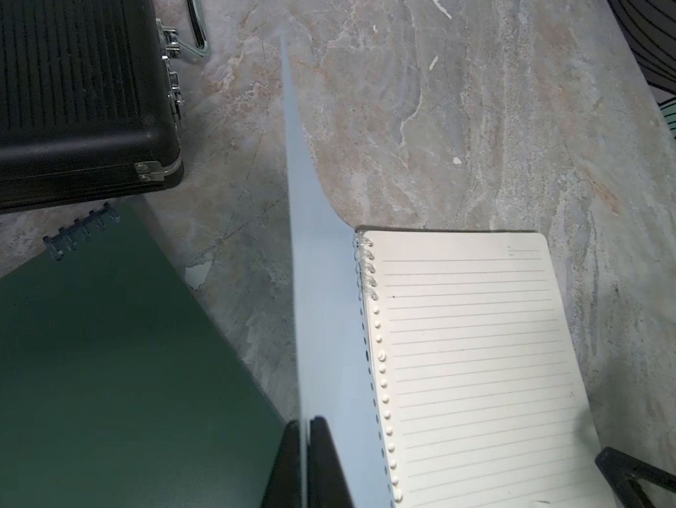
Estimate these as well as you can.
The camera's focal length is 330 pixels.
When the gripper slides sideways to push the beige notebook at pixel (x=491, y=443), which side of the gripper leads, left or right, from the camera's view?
Right.
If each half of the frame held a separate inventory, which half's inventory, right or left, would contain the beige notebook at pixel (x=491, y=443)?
Right.
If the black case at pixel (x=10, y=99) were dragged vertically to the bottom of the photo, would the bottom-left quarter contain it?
Yes.
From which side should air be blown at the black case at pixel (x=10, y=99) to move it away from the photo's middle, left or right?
Right.
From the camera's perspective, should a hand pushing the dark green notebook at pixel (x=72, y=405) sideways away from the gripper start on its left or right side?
Right.
